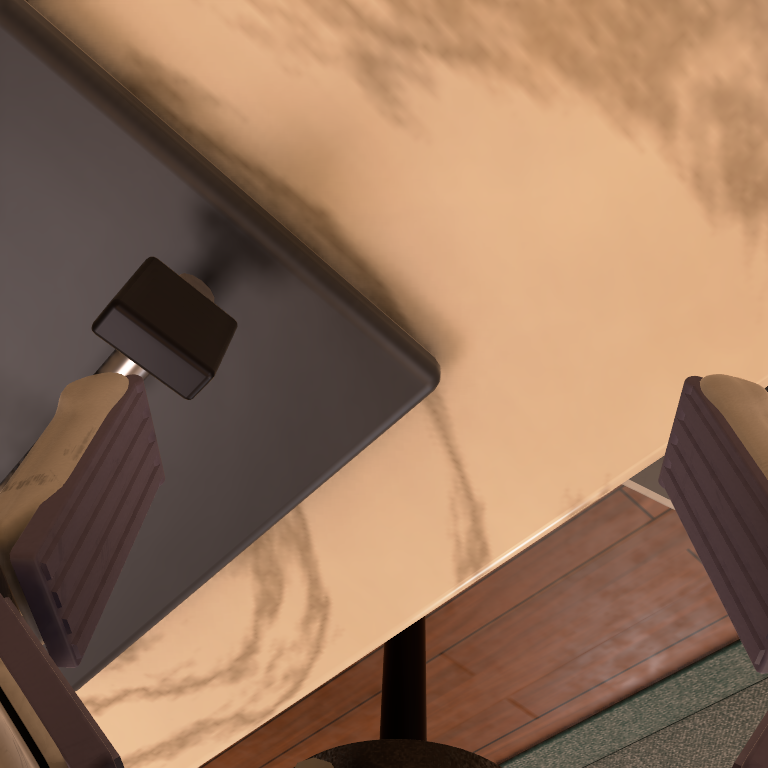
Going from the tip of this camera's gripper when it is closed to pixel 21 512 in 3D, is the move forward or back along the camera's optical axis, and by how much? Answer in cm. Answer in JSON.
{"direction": "back", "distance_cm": 3.7}

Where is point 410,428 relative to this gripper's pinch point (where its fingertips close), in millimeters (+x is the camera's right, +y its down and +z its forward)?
(4, 8, 125)

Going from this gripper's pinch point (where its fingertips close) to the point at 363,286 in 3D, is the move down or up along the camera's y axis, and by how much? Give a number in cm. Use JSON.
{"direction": "up", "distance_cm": 3.9}

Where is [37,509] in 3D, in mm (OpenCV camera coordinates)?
(-48, 17, 100)

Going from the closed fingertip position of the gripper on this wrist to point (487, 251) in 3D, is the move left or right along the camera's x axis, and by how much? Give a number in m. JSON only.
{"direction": "right", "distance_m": 0.027}

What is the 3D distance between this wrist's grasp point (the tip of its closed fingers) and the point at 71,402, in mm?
60

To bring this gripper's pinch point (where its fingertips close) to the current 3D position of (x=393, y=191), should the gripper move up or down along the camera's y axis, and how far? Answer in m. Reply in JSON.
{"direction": "up", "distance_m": 0.066}

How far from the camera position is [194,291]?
0.639 feet

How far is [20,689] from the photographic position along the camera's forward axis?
0.077 meters

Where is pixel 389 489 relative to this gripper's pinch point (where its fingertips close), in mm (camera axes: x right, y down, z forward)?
(-3, 32, 140)

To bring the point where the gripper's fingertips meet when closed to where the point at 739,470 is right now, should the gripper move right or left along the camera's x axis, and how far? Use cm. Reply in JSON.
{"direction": "right", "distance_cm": 4.9}

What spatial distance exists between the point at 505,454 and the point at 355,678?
68.83 inches

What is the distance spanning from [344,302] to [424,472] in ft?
0.270

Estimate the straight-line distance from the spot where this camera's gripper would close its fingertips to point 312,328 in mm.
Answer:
95

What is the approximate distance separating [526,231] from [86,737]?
18.5 cm

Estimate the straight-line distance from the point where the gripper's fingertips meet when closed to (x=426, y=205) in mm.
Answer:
103

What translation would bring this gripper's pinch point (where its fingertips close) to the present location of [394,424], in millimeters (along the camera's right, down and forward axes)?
(-1, 7, 124)

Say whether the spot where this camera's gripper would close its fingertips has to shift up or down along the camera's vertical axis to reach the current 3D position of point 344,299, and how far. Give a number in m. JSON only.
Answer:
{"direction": "up", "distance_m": 0.034}

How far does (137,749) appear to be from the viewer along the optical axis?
0.375m

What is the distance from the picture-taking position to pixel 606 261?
225 mm
